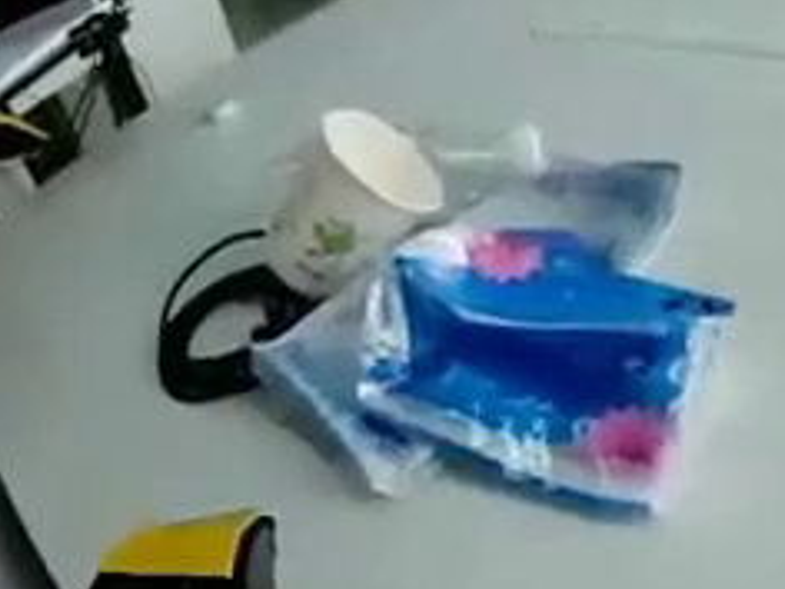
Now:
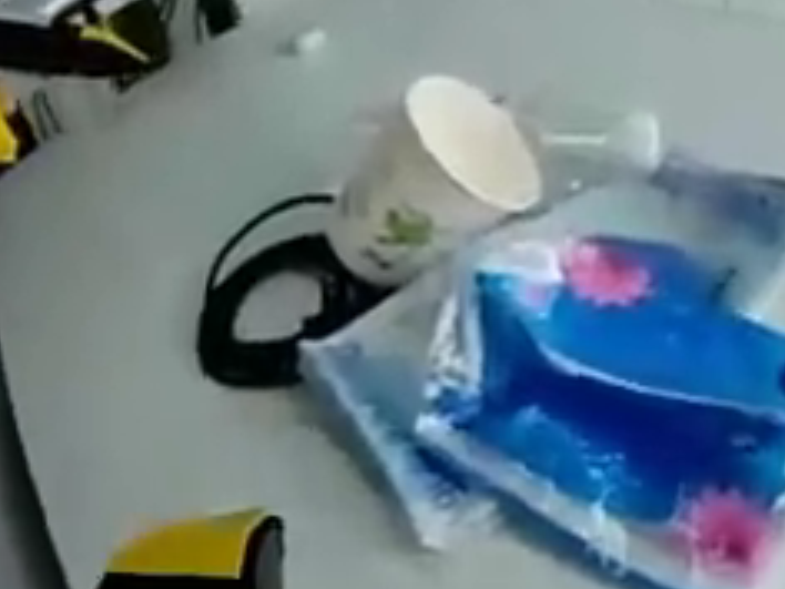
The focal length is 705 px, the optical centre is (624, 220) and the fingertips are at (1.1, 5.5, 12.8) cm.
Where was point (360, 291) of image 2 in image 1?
[299, 304]
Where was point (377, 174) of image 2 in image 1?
[302, 193]
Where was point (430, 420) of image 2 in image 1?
[369, 388]
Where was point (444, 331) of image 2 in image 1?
[372, 310]
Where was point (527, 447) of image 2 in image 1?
[453, 397]
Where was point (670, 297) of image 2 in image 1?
[563, 267]
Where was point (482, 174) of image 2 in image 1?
[393, 184]
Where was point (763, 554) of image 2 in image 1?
[662, 454]
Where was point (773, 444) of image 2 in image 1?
[658, 360]
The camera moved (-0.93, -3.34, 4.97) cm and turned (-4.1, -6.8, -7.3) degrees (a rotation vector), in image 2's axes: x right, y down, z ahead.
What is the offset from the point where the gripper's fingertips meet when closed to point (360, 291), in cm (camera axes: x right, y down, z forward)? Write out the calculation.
Match in image 1: (299, 304)
Lens distortion: significant, but it mostly cancels in the depth
Corrected for the turn = (299, 304) rotated by (4.1, 6.8, 7.3) degrees = (392, 216)
Disparity in y = 216 − 291 = -75 px
Pixels from centre = 216 − 220 = -4 px
Depth = (focal length × move down − pixels from centre × move ahead) / disparity = (705 × (-3.34) − (-4) × 4.97) / (-75) = (-2354.7 − (-19.88)) / (-75) = -2334.82 / (-75) = 31.1 cm
Right of the camera ≈ -12.3 cm
Down from the camera ≈ 3.3 cm
Offset = (right, down, depth) − fingertips = (-12.3, 3.3, 31.1) − (1.1, 5.5, 12.8) = (-13.4, -2.2, 18.3) cm
Between the fingers? no
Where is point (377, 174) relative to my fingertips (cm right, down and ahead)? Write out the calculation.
Match in image 1: (302, 193)
Lens distortion: significant, but it mostly cancels in the depth
Corrected for the turn = (302, 193) rotated by (4.1, 6.8, 7.3) degrees = (405, 111)
Disparity in y = 111 − 174 = -63 px
Pixels from centre = 111 − 220 = -109 px
Depth = (focal length × move down − pixels from centre × move ahead) / disparity = (705 × (-3.34) − (-109) × 4.97) / (-63) = (-2354.7 − (-541.73)) / (-63) = -1812.97 / (-63) = 28.8 cm
Right of the camera ≈ -10.5 cm
Down from the camera ≈ -1.9 cm
Offset = (right, down, depth) − fingertips = (-10.5, -1.9, 28.8) − (1.1, 5.5, 12.8) = (-11.6, -7.4, 16.0) cm
Between the fingers? no
